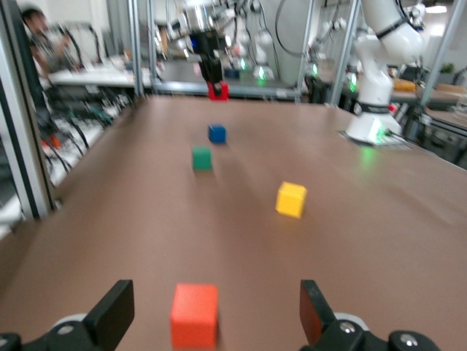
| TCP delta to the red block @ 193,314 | 4 cm left; 10 cm down; 14 cm forward. |
